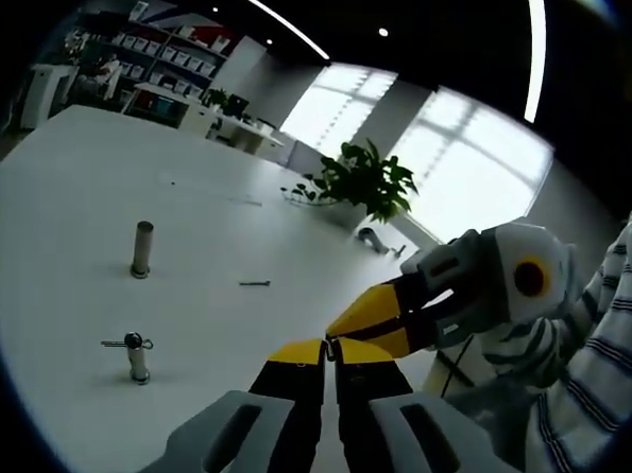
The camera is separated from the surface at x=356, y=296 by 45.8 centimetres.
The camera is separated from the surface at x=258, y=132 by 299.4 centimetres.
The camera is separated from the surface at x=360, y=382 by 6.7 centimetres.
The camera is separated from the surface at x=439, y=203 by 217.6 centimetres.
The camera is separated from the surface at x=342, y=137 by 311.3 centimetres.
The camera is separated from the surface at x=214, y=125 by 363.5 centimetres.
